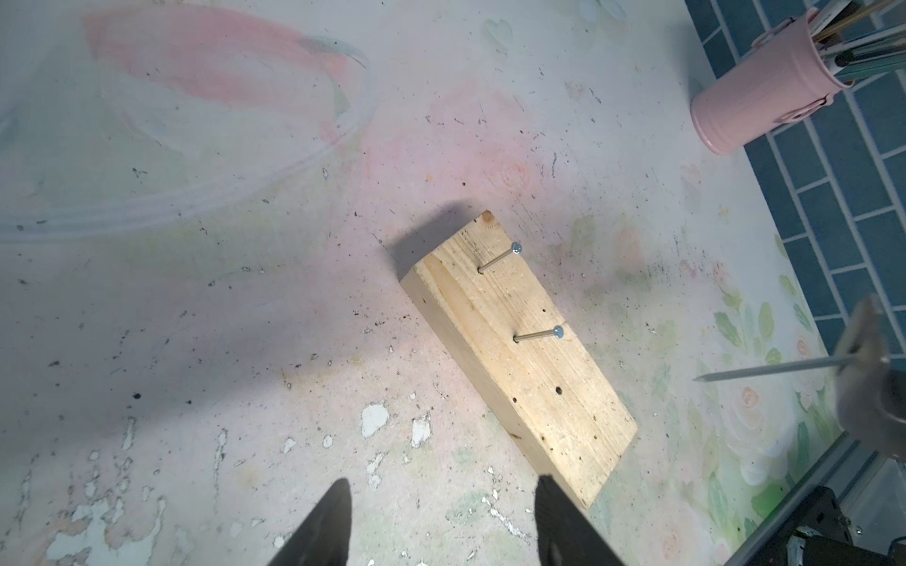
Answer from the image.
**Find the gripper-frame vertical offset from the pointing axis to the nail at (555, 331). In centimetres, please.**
down 2.5 centimetres

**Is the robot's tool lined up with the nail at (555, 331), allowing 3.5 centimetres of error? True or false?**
false

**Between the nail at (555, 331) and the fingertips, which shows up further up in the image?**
the nail at (555, 331)

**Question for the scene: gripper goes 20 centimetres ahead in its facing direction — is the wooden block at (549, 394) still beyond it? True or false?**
false

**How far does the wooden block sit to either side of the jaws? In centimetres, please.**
right 7.6 centimetres

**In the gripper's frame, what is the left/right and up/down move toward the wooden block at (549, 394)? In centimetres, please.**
right 7.6 centimetres, then down 6.9 centimetres

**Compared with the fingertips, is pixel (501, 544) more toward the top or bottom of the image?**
bottom

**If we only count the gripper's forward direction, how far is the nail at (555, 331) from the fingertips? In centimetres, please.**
12.0 centimetres

